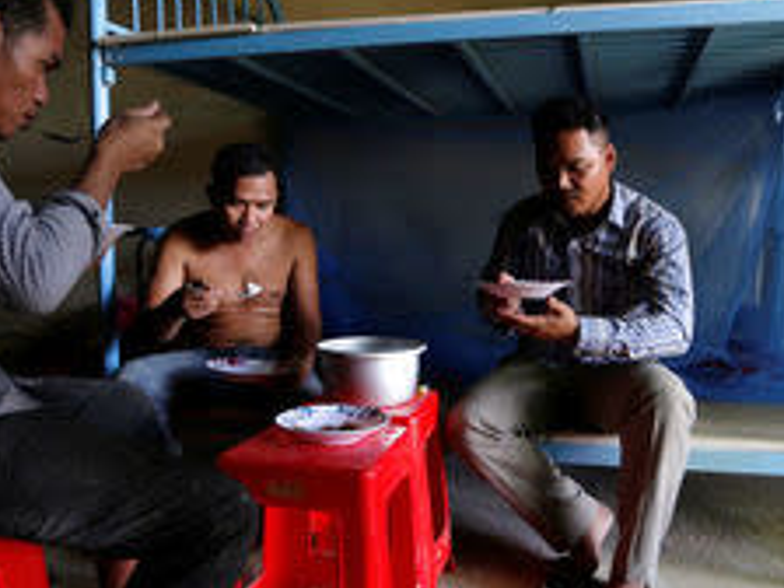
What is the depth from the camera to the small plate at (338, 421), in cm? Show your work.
Edges: (274, 423), (389, 423)
True size across the view ≈ 23.4 cm
Size in the image = 389 − 274 = 115 px
Focal length ≈ 710 px
Distance = focal length × true size / size in the image = 710 × 23.4 / 115 = 144.5 cm
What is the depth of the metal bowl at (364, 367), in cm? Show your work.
Edges: (316, 369), (421, 369)
True size across the view ≈ 23.4 cm
Size in the image = 421 − 316 = 105 px
Distance = focal length × true size / size in the image = 710 × 23.4 / 105 = 158.2 cm
